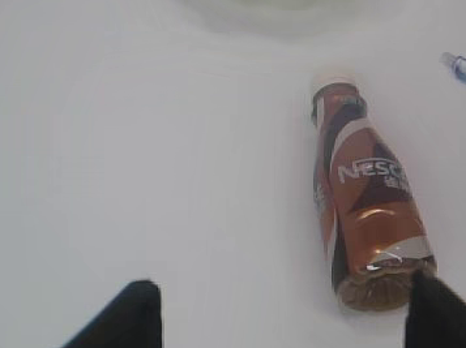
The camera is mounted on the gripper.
Q: If you rotated this photo by 180 degrees, would the white cap @ (328,76) be the higher of the two, compared with the brown coffee bottle @ (371,226)?
A: no
Q: If the left and right halves of the photo were swapped, would the brown coffee bottle @ (371,226) end up in the left half?
A: yes
Q: If the camera had to dodge the white cap @ (328,76), which way should it dodge, right or left?
A: left
